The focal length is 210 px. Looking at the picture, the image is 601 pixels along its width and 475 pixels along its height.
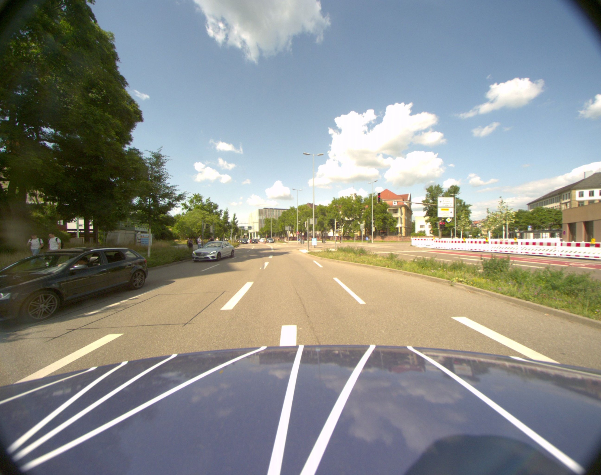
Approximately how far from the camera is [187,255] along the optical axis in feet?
51.4

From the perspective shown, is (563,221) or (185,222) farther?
(185,222)

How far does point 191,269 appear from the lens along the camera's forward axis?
40.1ft

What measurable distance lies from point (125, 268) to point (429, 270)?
34.2 ft

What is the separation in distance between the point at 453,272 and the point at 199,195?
233 ft

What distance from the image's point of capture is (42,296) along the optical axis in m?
4.31

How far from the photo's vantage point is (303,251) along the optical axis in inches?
940

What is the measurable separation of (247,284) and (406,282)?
5.71 meters

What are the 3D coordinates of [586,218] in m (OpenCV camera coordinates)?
(29.69, -2.24, 21.99)

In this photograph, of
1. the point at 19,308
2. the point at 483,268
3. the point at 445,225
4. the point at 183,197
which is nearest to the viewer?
the point at 19,308

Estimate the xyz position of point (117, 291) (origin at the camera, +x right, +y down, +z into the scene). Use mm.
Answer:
(-5301, 1488, 6060)

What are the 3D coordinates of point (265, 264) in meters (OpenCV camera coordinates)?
(-2.28, 1.56, 13.12)

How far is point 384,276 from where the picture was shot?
27.5ft

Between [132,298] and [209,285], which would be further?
[209,285]

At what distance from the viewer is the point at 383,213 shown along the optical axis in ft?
256

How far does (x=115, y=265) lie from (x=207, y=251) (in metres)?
7.65

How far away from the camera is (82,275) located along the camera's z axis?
5001 millimetres

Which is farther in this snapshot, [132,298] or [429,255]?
[429,255]

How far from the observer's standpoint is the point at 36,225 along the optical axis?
1959 centimetres

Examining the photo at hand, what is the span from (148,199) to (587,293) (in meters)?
17.0

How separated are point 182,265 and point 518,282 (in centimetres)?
1628

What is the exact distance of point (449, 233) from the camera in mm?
76437

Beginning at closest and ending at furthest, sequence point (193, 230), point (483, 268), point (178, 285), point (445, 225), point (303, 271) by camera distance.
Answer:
point (483, 268) → point (178, 285) → point (303, 271) → point (193, 230) → point (445, 225)
